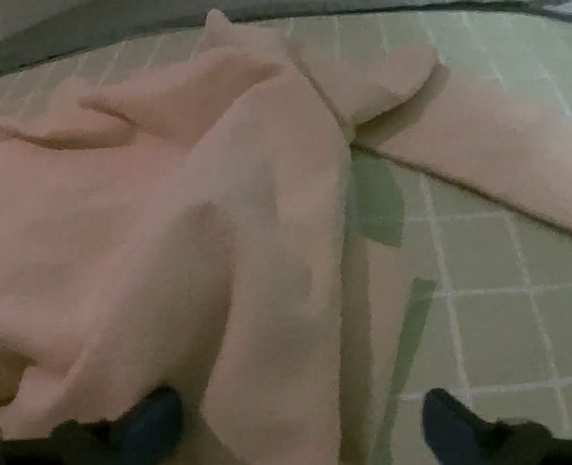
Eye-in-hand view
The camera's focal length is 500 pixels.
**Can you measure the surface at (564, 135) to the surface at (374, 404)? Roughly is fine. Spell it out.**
twenty-two centimetres

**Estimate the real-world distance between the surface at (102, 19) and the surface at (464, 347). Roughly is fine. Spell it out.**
forty-two centimetres

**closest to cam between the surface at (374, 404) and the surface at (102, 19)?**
the surface at (374, 404)

